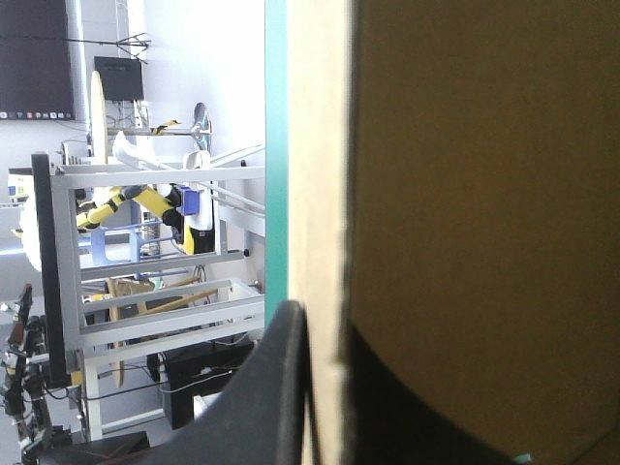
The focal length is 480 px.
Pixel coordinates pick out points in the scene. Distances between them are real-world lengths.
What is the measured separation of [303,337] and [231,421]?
31 millimetres

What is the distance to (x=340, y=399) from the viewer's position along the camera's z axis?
0.247ft

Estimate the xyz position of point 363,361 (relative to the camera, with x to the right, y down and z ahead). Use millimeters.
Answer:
(10, 27, 86)

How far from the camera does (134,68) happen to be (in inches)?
169.96

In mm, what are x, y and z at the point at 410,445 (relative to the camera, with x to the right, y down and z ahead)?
(13, 30, 61)

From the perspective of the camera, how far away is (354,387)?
77mm

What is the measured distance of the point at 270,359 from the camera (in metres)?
0.087

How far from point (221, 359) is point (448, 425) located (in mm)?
2682

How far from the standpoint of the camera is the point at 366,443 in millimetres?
62

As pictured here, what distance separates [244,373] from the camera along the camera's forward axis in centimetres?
8.3

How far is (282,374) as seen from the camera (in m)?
0.082

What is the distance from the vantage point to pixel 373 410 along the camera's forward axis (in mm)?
71
